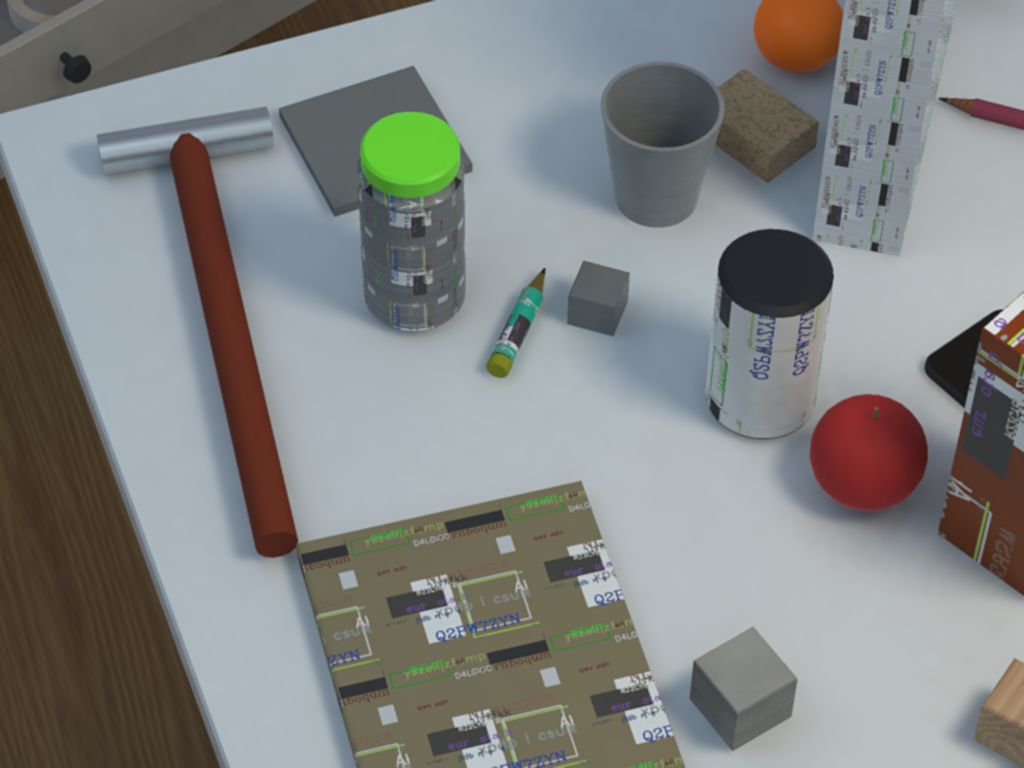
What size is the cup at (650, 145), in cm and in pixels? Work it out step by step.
Actual size ≈ 10.2 cm
Opposite edges: (629, 218), (675, 63)
Size in pixels = √((675 − 629)² + (218 − 63)²) = 162 px
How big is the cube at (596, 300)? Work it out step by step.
Actual size ≈ 4.0 cm
Opposite edges: (589, 329), (606, 266)
Size in pixels = √((606 − 589)² + (329 − 266)²) = 65 px
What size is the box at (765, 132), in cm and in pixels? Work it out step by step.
Actual size ≈ 6.0 cm
Opposite edges: (724, 103), (800, 157)
Size in pixels = √((800 − 724)² + (157 − 103)²) = 93 px
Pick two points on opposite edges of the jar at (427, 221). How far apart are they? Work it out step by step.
Actual size ≈ 6.1 cm
Opposite edges: (360, 221), (464, 221)
Size in pixels = 464 − 360 = 104 px
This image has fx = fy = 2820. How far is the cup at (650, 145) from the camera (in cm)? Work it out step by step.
Depth = focal length × actual size / size in pixels = 2820 × 10.2 / 162 = 177.6 cm
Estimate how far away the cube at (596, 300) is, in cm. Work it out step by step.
Depth = focal length × actual size / size in pixels = 2820 × 4.0 / 65 = 173.5 cm
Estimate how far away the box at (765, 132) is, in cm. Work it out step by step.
Depth = focal length × actual size / size in pixels = 2820 × 6.0 / 93 = 181.9 cm
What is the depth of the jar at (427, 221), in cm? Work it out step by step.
Depth = focal length × actual size / size in pixels = 2820 × 6.1 / 104 = 165.4 cm
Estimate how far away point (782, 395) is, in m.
1.64
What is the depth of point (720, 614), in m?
1.60
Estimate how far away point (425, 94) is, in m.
1.84
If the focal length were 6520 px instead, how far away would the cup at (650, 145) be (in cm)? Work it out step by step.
Depth = focal length × actual size / size in pixels = 6520 × 10.2 / 162 = 410.5 cm
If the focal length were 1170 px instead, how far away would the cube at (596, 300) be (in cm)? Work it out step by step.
Depth = focal length × actual size / size in pixels = 1170 × 4.0 / 65 = 72.0 cm
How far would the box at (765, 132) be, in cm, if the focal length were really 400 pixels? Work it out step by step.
Depth = focal length × actual size / size in pixels = 400 × 6.0 / 93 = 25.8 cm
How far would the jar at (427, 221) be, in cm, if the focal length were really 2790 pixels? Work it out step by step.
Depth = focal length × actual size / size in pixels = 2790 × 6.1 / 104 = 163.6 cm
